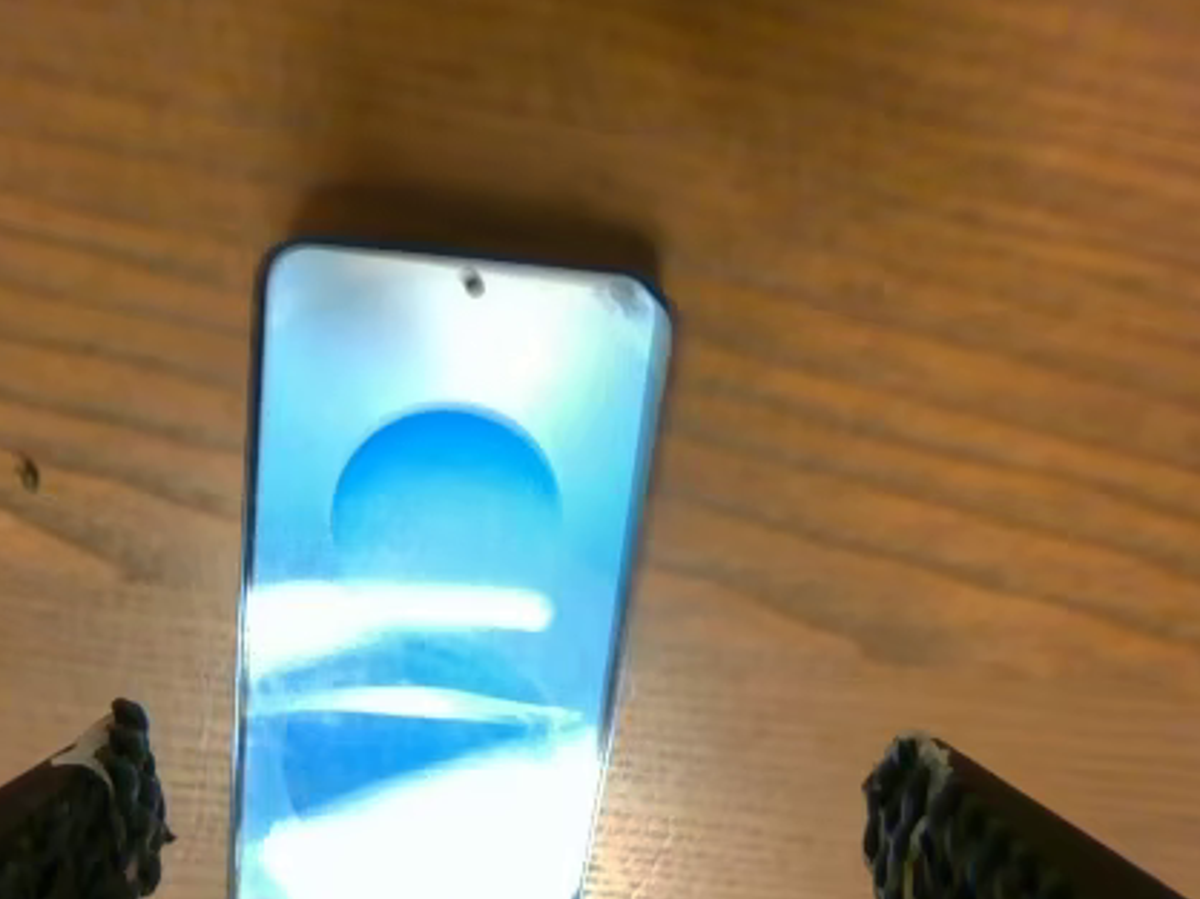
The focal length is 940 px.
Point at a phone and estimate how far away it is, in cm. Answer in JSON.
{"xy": [455, 371], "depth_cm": 17.3}
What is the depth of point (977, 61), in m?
0.175
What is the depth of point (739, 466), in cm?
19.3
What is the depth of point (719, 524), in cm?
19.6
